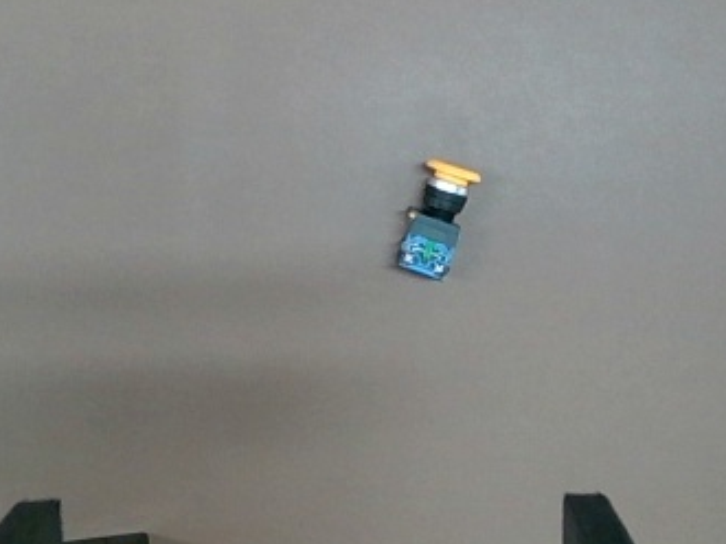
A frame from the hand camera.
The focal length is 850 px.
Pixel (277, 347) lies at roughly six hundred fifteen millimetres from the camera.
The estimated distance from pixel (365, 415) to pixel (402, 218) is one hundred forty-four millimetres.
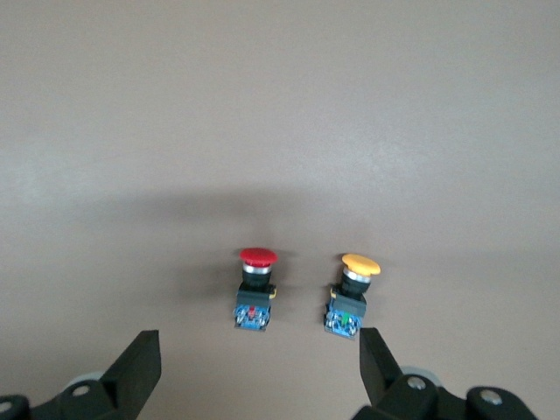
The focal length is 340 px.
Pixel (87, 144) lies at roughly three hundred fifty-three millimetres from the camera.
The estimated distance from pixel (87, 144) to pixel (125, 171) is forty-nine millimetres.
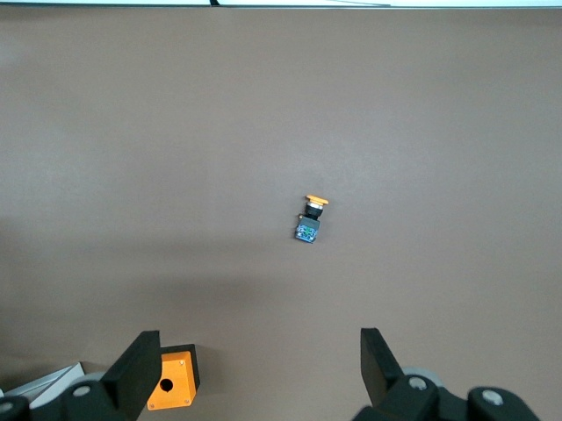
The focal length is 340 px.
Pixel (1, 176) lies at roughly six hundred three millimetres from the camera.
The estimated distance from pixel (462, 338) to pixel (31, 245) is seven hundred ninety-seven millimetres.
